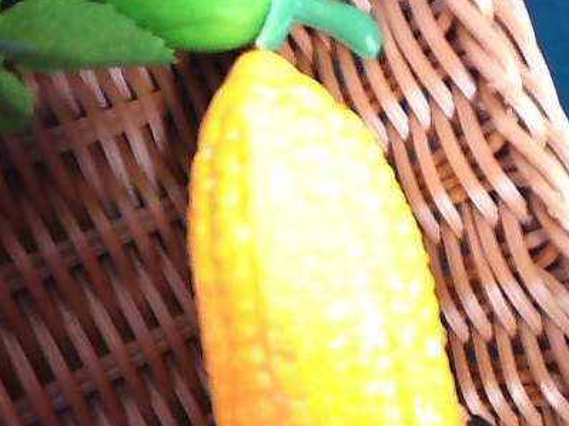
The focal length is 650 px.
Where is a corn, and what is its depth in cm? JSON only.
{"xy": [338, 411], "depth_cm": 9.1}
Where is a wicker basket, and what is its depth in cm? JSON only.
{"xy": [47, 375], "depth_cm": 12.3}
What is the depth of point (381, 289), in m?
0.096
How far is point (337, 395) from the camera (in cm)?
9.2
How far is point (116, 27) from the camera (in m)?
0.104
